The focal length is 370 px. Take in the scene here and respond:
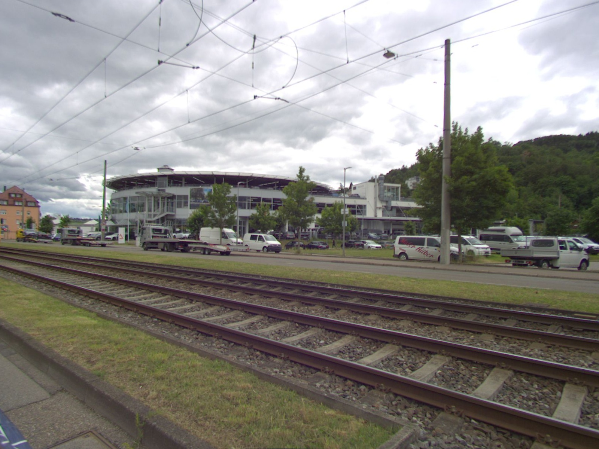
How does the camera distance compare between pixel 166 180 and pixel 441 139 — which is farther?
pixel 166 180

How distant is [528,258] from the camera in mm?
21752

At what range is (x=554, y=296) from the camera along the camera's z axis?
25.7 feet

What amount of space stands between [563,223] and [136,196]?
80469 millimetres

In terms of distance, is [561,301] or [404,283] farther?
[404,283]

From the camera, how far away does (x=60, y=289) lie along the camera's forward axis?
909cm

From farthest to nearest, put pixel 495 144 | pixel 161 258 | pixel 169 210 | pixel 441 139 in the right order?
pixel 169 210, pixel 441 139, pixel 495 144, pixel 161 258

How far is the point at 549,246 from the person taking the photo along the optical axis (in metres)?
21.6

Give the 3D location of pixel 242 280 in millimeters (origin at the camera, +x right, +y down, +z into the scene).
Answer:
(-1726, 1656, 11242)

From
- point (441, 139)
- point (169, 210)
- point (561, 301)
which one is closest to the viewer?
point (561, 301)

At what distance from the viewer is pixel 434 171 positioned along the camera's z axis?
71.2 feet

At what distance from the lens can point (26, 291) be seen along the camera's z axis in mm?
7515

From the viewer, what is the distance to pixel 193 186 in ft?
227

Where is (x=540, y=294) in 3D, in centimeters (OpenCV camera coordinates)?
(499, 141, 796)

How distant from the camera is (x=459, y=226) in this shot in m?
23.0

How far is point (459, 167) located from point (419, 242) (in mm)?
6753

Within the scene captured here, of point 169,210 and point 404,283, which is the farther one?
point 169,210

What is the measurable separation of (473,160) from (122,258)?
65.8 ft

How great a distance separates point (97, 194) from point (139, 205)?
47.6 feet

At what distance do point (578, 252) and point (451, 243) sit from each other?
808cm

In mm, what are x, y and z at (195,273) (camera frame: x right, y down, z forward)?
(-3758, 1725, 13402)

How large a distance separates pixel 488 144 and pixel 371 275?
1466 centimetres

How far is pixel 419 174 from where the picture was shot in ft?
74.9
